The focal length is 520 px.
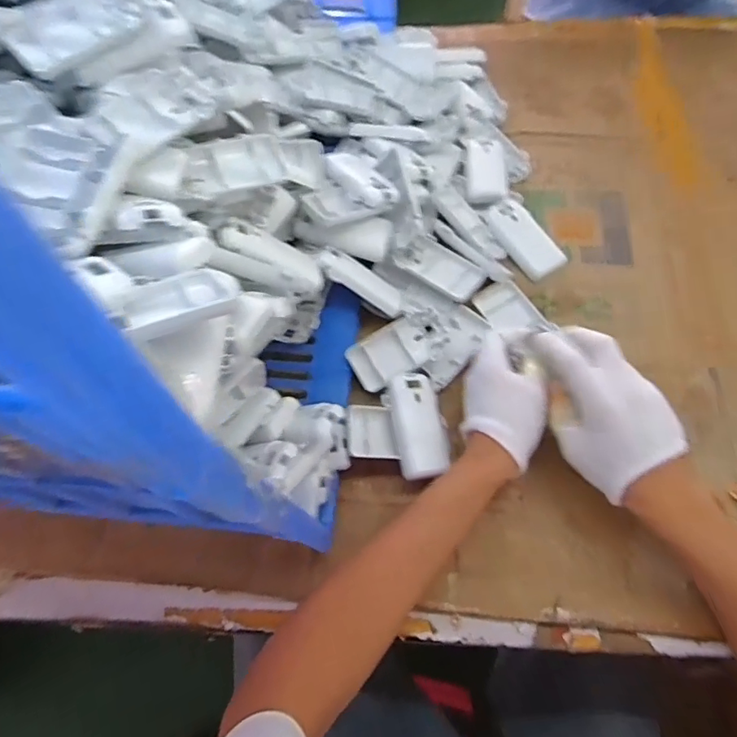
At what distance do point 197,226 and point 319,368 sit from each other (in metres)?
0.180

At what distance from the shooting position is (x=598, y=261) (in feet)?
1.823

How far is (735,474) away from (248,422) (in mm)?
412

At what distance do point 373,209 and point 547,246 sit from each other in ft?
0.610

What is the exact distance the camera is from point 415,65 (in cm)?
65.7

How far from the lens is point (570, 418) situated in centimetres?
41.2

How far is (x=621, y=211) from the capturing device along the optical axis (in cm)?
56.5

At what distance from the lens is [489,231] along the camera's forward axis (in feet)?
1.827

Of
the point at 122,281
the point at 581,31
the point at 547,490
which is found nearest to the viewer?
the point at 122,281

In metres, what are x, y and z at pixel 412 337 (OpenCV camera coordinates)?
(0.042, -0.029, 0.494)

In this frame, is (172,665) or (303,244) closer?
(303,244)

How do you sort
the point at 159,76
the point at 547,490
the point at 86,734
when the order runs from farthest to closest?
the point at 86,734 > the point at 547,490 > the point at 159,76

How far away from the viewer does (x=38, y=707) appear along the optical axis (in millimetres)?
1412

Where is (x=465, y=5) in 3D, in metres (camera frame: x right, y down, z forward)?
(0.358, -1.339, 1.933)

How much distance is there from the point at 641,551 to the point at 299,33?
2.144 ft

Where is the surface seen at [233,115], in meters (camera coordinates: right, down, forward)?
(-0.127, -0.239, 0.494)

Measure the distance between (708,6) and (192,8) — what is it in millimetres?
873

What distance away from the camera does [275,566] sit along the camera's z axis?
0.442m

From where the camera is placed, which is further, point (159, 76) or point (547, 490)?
point (547, 490)

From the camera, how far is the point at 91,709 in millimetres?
1432

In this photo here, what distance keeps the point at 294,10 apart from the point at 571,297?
1.579ft

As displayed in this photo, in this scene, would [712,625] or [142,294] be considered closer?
[142,294]

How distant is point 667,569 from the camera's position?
414 mm
